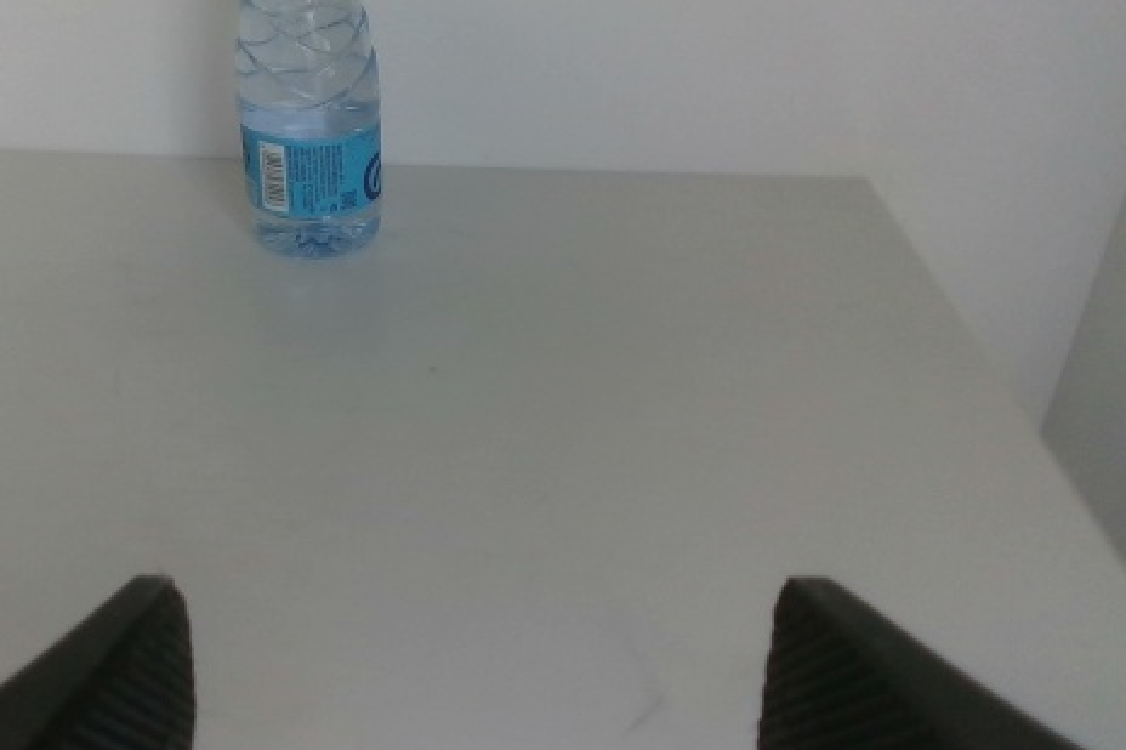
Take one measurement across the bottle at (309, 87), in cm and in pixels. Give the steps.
Real span: about 6.6 cm
Endpoints: (236, 91), (379, 84)
Apparent span = sqrt((379 - 236)^2 + (91 - 84)^2) = 143 px
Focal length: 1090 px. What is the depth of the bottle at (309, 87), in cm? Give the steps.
Distance from the camera = focal length * real span / apparent span = 1090 * 6.6 / 143 = 50.3 cm
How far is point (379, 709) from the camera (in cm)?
29.9
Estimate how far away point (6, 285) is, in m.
0.519
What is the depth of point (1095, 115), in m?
0.595
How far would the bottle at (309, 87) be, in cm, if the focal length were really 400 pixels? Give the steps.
Distance from the camera = focal length * real span / apparent span = 400 * 6.6 / 143 = 18.5 cm
